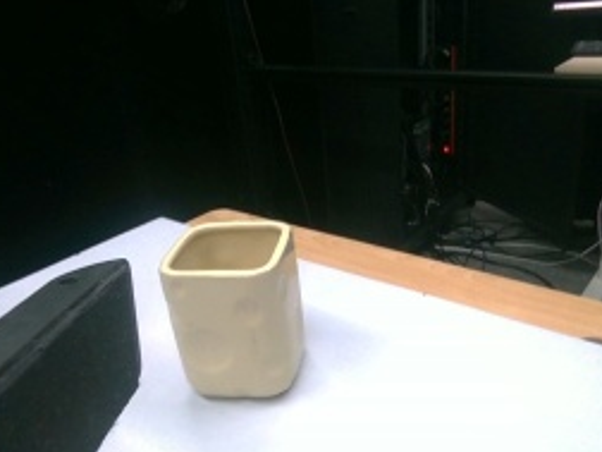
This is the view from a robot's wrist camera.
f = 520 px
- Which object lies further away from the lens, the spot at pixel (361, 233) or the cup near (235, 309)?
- the spot at pixel (361, 233)
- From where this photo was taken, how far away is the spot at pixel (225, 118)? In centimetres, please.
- roughly 159.7 centimetres
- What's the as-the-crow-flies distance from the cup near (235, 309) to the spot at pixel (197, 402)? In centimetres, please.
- roughly 9.3 centimetres
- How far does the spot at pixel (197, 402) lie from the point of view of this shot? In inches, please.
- roughly 14.9 inches
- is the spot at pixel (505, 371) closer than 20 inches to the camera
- yes
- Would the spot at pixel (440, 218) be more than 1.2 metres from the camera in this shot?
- yes
